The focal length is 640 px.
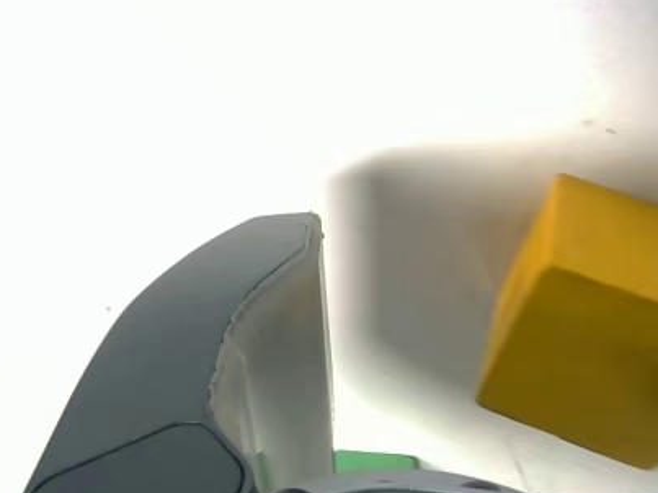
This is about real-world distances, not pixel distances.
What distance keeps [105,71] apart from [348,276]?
8.8 cm

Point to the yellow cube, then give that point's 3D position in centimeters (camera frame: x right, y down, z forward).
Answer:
[627,320], at (5.2, 1.3, 11.2)

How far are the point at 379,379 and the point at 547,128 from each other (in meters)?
0.095

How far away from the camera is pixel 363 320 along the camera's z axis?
19.1 centimetres

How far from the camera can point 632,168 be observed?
141mm

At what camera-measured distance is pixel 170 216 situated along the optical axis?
194 mm

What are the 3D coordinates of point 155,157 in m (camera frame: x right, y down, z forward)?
(-0.050, -0.025, 0.183)

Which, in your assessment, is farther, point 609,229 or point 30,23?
point 30,23

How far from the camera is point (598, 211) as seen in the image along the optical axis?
13.0 centimetres

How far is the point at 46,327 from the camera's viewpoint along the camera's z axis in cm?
24.6

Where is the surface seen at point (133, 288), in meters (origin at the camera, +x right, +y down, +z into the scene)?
(-0.067, 0.014, 0.217)

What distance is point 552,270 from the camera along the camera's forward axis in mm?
113

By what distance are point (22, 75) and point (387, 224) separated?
115 millimetres

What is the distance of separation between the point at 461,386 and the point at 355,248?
0.177 ft

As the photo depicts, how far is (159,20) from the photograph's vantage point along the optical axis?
16.2cm

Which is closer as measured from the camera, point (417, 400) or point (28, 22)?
point (28, 22)

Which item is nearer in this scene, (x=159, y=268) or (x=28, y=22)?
(x=28, y=22)

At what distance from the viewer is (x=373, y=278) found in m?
0.182
